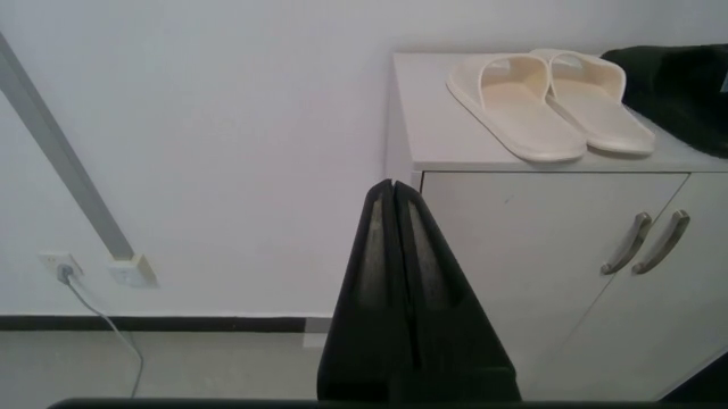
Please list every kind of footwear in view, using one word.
Slippers
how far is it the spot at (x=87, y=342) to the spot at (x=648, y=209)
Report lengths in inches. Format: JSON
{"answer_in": 51.5}
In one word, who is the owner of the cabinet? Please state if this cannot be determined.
Indeterminable
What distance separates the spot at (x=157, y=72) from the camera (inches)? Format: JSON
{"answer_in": 23.6}
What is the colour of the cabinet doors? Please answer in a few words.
White or off-white
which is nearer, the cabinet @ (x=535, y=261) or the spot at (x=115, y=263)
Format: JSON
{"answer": "cabinet @ (x=535, y=261)"}
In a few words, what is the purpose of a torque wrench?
Tightening fasteners to a set torque
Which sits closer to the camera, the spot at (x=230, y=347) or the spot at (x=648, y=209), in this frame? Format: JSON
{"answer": "spot at (x=648, y=209)"}
